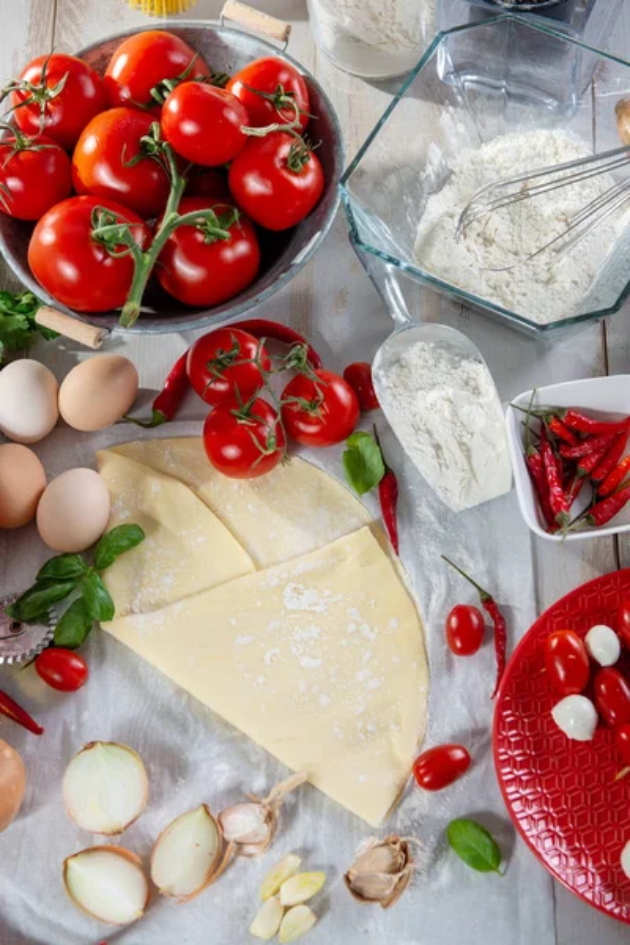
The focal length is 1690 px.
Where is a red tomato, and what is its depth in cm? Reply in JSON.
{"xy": [82, 255], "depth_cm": 103.1}
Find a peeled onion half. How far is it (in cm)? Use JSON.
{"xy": [188, 856], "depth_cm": 107.3}
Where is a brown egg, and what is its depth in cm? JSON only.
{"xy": [98, 392], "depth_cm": 112.8}
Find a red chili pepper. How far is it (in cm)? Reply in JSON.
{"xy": [496, 622], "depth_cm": 111.7}
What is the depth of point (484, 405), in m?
1.120
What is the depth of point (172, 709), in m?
1.118
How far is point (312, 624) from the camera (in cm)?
113.1
